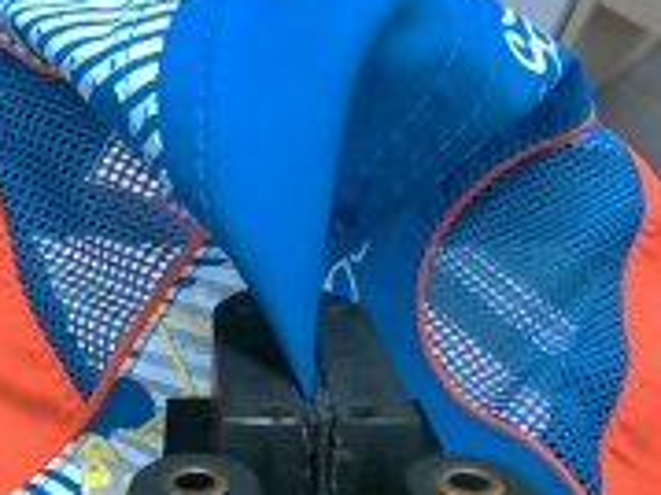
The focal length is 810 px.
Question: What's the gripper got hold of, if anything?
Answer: A fold of blue fabric.

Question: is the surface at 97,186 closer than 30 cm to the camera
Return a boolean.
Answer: true

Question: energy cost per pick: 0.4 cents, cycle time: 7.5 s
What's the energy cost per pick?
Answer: 0.4 cents

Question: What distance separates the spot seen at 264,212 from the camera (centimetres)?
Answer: 9.7 cm

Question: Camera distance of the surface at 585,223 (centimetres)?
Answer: 15.1 cm

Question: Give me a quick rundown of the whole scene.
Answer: A black two-jaw gripper at the bottom of the view is pinching colourful fabric. The fabric is mostly blue, with mesh panels, orange edging and sections, and some white stripes and lettering. A bit of a pale surface and grey background shows in the top right corner.

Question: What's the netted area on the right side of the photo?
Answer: It's a blue mesh fabric panel with orange trim.

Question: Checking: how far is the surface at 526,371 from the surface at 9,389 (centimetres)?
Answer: 9.0 cm

